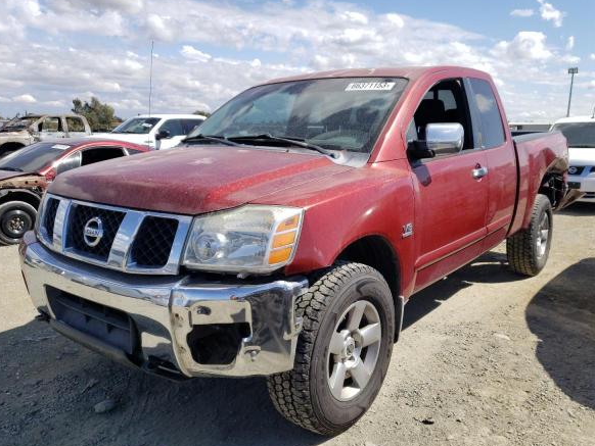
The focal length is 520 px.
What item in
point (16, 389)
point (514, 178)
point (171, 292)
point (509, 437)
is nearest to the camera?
point (171, 292)

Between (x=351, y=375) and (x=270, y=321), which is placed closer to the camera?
(x=270, y=321)

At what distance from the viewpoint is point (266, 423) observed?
2777mm

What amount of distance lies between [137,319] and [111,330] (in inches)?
10.9

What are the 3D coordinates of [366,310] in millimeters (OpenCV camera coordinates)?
(351, 448, 2652)

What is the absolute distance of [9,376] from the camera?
326cm

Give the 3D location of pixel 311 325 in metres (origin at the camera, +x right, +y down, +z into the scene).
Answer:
(0.06, 0.44, 2.26)

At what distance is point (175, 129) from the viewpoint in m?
13.0

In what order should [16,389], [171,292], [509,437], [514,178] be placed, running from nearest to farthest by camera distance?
[171,292], [509,437], [16,389], [514,178]

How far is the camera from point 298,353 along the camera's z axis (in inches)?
88.8

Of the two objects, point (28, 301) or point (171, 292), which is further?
point (28, 301)

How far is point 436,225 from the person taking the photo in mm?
3255

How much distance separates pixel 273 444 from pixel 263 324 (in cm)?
83

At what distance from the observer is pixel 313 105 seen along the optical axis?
3462 mm

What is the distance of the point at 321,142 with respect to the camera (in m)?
3.16

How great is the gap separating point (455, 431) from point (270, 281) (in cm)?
133

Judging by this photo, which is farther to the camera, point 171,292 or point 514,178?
point 514,178

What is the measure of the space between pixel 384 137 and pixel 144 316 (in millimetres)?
1664

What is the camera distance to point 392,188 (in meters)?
2.81

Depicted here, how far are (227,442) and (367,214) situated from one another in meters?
1.34

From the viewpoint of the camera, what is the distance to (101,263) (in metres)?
2.38

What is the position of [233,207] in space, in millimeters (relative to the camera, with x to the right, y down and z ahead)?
(-273, -65, 2240)

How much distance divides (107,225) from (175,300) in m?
0.61
